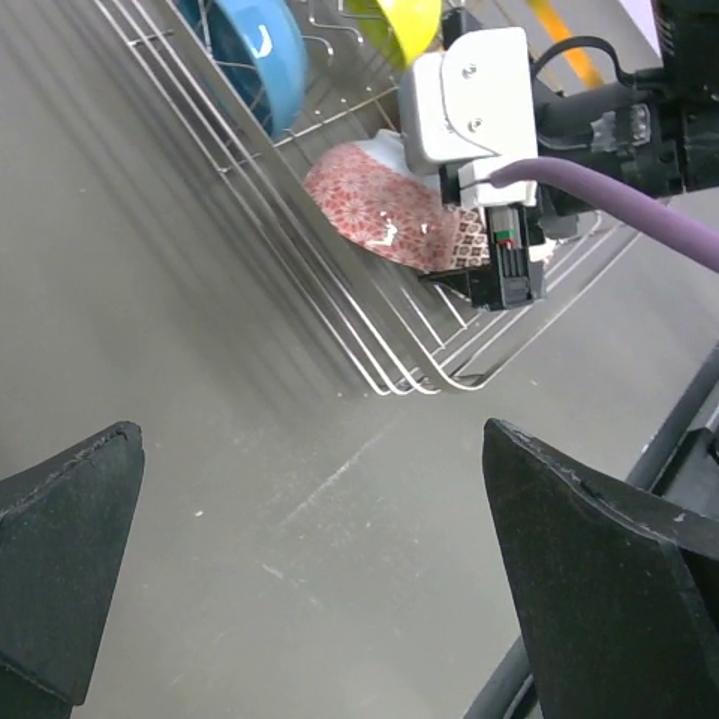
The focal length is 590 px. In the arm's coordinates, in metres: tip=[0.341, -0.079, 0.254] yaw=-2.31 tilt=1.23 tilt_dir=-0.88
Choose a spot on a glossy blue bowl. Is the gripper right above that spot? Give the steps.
Glossy blue bowl: at (256, 41)
Where the gripper would land: (172, 509)
Error right in the picture ≈ 0.012 m
Error up in the picture ≈ 0.263 m
Picture right, in the arm's axes = (cos(yaw), sin(yaw)) = (cos(-2.31), sin(-2.31)) = (-0.674, -0.739)
Picture up, in the arm's axes = (-sin(yaw), cos(yaw)) = (0.739, -0.674)
Move = error right × picture right + error up × picture up = 0.012 × (-0.674, -0.739) + 0.263 × (0.739, -0.674) = (0.186, -0.186) m
Goal = tip + move = (0.341, -0.079) + (0.186, -0.186) = (0.527, -0.265) m
Distance to move = √(0.186² + (-0.186)²) = 0.263 m
Lined up (within 0.02 m)? 0.263 ≥ 0.02, so no
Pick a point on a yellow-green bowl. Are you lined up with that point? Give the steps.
Yellow-green bowl: at (399, 29)
Where the gripper would land: (172, 509)
Error right in the picture ≈ 0.122 m
Error up in the picture ≈ 0.334 m
Picture right, in the arm's axes = (cos(yaw), sin(yaw)) = (cos(-2.31), sin(-2.31)) = (-0.674, -0.739)
Picture up, in the arm's axes = (-sin(yaw), cos(yaw)) = (0.739, -0.674)
Move = error right × picture right + error up × picture up = 0.122 × (-0.674, -0.739) + 0.334 × (0.739, -0.674) = (0.165, -0.315) m
Goal = tip + move = (0.341, -0.079) + (0.165, -0.315) = (0.506, -0.394) m
Distance to move = √(0.165² + (-0.315)²) = 0.356 m
Lined up (within 0.02 m)? 0.356 ≥ 0.02, so no
